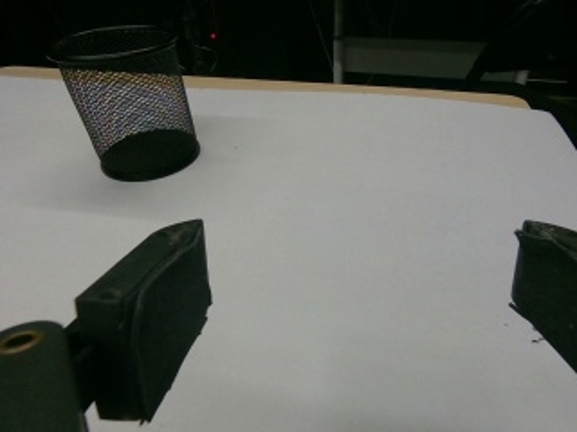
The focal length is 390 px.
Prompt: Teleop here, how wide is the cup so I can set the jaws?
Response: approximately 76 millimetres

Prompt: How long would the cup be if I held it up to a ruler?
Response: approximately 128 millimetres

